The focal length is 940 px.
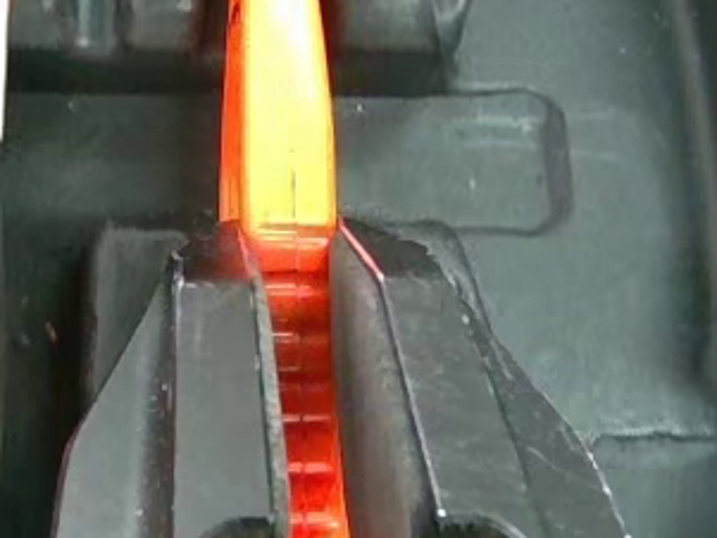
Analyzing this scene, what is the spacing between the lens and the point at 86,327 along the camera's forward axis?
0.347ft

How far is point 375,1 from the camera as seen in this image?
4.38 inches

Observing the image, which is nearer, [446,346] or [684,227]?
[446,346]

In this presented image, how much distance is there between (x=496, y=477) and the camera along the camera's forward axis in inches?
2.56

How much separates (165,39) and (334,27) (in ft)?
0.066

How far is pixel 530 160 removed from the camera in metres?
0.127

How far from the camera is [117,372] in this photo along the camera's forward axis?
0.074 metres

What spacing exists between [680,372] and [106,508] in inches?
3.41

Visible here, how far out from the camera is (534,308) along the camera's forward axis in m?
0.125

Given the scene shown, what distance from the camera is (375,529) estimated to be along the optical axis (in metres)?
0.072

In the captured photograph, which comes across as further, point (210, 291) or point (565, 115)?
point (565, 115)

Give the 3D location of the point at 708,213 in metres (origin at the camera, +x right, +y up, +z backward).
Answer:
(0.045, 0.007, -0.129)

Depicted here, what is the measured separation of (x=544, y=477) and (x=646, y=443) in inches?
2.52

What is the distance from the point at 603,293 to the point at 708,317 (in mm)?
13

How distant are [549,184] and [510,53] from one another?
0.72 inches

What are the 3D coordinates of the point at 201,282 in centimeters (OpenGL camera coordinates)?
(-1.4, -0.1, -8.3)

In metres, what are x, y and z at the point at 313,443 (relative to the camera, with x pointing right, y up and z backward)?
(-0.005, -0.017, -0.095)

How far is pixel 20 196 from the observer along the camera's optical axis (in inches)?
4.41

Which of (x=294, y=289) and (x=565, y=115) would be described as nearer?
(x=294, y=289)

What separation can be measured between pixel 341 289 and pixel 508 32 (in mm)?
55

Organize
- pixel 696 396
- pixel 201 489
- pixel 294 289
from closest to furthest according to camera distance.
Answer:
pixel 201 489
pixel 294 289
pixel 696 396

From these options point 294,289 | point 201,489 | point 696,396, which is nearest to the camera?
point 201,489

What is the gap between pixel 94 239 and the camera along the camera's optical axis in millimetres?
110
